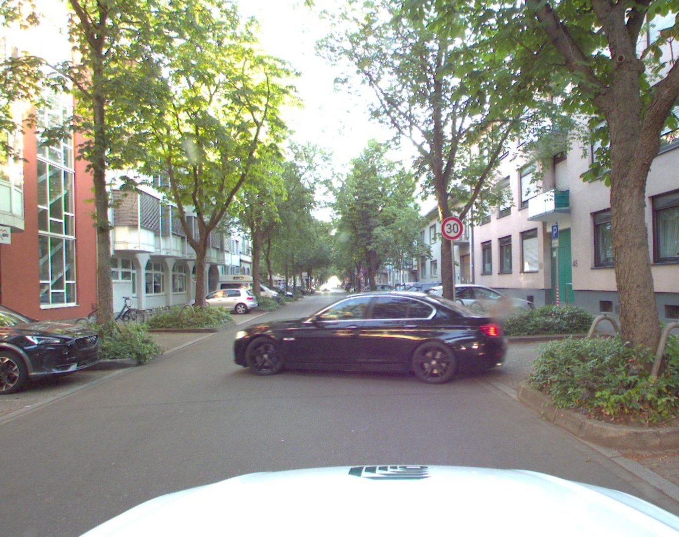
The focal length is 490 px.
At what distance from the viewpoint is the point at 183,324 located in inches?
705

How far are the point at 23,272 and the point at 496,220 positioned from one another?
70.9 ft

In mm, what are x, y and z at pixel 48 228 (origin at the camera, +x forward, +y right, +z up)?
(20207, -11236, 1517)

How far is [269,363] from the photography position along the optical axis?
8.53 meters

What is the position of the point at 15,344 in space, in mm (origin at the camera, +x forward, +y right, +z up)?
(8105, -5030, -1190)

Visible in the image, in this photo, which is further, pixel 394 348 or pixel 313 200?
pixel 313 200

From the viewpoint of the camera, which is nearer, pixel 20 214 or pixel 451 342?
pixel 451 342

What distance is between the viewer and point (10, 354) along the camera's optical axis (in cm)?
807

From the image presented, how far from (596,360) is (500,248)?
22.2 metres

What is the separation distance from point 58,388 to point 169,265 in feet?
83.7

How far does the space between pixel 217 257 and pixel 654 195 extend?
36.3 m

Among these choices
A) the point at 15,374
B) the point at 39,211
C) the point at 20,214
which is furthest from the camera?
the point at 39,211

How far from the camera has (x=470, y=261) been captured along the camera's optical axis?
1235 inches

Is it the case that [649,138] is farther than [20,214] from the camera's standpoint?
No

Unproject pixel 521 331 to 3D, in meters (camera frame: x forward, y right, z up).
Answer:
(11.97, 4.69, -1.60)

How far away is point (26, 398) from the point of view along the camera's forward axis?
774cm

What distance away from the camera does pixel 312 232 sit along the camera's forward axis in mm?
43983

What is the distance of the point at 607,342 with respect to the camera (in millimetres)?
5390

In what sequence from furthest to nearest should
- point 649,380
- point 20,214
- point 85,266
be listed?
point 85,266
point 20,214
point 649,380

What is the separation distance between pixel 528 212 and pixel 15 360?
19981 mm

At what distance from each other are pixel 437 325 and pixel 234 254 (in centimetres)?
4861

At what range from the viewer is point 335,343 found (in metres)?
8.04

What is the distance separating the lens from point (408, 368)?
7604 mm
